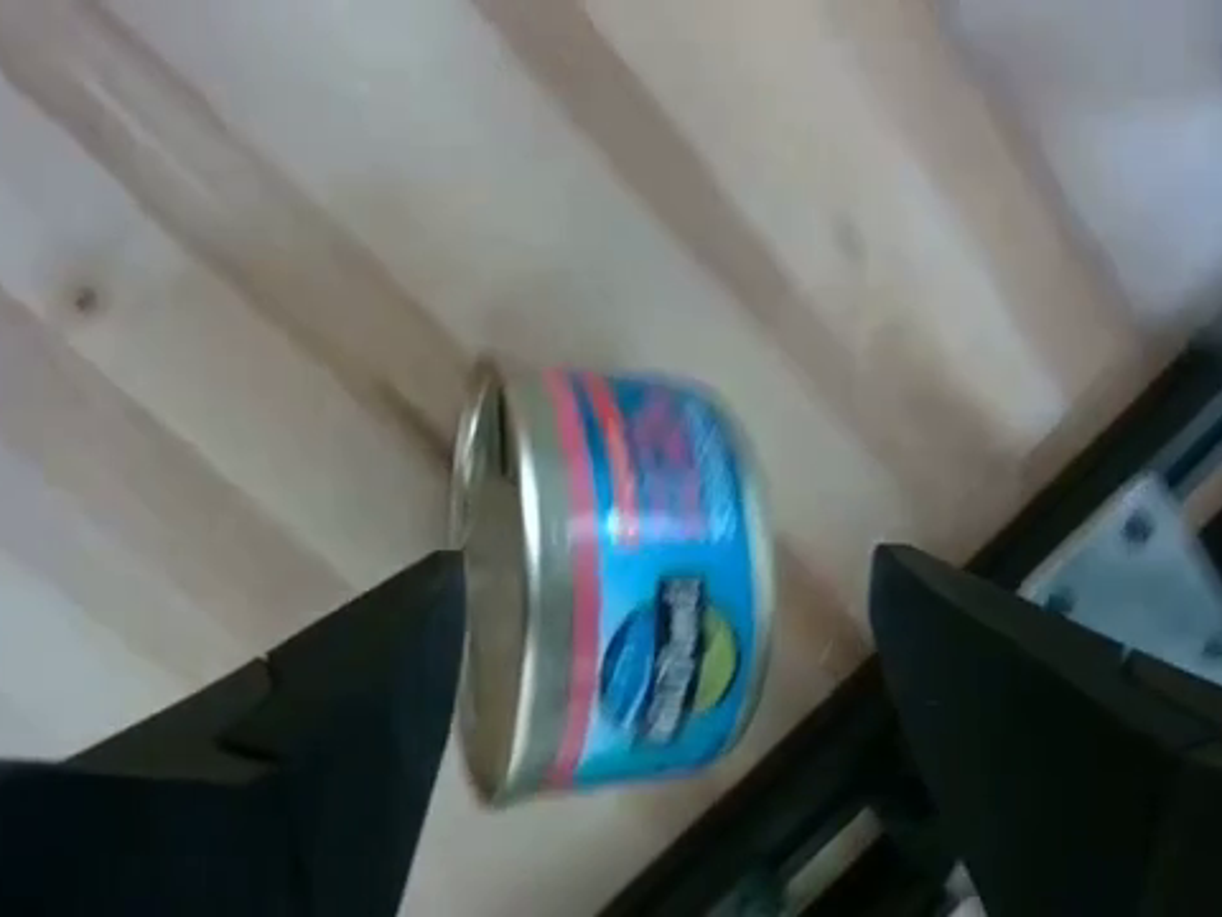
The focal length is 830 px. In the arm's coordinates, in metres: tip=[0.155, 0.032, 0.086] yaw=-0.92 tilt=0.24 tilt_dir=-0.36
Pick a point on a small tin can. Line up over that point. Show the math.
Small tin can: at (612, 584)
Spot straight below the gripper: (660, 553)
Error right in the image ≈ -0.008 m
Error up in the image ≈ -0.004 m
Image right, in the arm's axes = (cos(yaw), sin(yaw)) = (cos(-0.92), sin(-0.92)) = (0.606, -0.796)
Image up, in the arm's axes = (-sin(yaw), cos(yaw)) = (0.796, 0.606)
Move = error right × image right + error up × image up = -0.008 × (0.606, -0.796) + (-0.004) × (0.796, 0.606) = (-0.008, 0.004) m
Target = tip + move = (0.155, 0.032) + (-0.008, 0.004) = (0.147, 0.036) m
Distance to move = √((-0.008)² + 0.004²) = 0.009 m
Already lined up (within 0.02 m)? 0.009 < 0.02, so yes
